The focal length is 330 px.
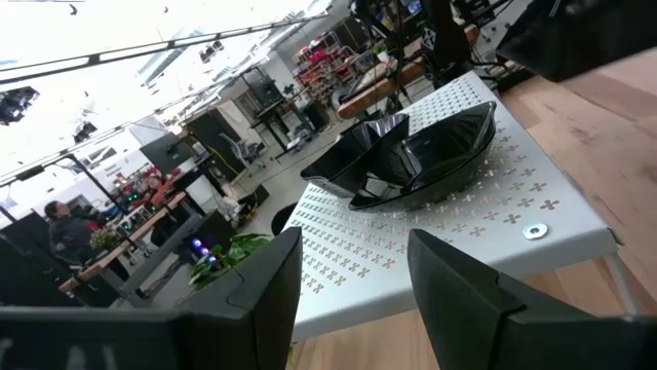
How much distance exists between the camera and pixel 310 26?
432.1cm

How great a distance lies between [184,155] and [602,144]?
12.693 feet

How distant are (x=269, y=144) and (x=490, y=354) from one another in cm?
459.3

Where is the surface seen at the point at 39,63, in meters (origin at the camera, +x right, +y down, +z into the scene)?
(-2.253, -0.965, 2.541)

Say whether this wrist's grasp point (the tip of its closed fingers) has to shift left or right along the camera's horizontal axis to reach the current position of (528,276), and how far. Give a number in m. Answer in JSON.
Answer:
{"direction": "right", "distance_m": 0.088}

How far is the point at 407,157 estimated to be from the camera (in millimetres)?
259

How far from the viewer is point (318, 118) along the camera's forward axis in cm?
458.0

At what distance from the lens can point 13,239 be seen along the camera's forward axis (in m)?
2.88

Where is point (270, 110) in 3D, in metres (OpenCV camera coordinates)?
(-0.809, -1.040, 4.448)

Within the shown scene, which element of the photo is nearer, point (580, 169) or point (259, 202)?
point (580, 169)

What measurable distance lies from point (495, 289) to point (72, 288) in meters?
3.58

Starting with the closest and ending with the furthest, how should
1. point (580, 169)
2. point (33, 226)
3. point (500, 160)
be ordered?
point (500, 160), point (580, 169), point (33, 226)

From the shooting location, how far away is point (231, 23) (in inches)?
160.65

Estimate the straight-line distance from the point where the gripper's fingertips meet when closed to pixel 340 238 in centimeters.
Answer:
18.0

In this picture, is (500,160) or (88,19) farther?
(88,19)

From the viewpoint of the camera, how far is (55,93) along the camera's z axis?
141.02 inches

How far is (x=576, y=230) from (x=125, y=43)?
408.2 centimetres

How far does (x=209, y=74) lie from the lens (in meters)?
4.17

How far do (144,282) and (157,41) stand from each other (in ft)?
8.12

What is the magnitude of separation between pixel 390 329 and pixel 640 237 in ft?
0.71

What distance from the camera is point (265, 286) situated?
0.07 metres

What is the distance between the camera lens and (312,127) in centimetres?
457.2

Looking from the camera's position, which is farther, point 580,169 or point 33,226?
point 33,226

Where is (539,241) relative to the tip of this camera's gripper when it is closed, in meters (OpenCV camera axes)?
(0.089, 0.006, 0.047)

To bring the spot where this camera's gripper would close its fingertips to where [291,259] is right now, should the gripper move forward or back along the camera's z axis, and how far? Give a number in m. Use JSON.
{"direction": "back", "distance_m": 0.026}

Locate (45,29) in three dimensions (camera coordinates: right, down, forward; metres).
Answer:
(-2.401, -1.336, 2.768)

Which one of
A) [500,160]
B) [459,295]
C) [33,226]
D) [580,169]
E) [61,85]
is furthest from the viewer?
[61,85]
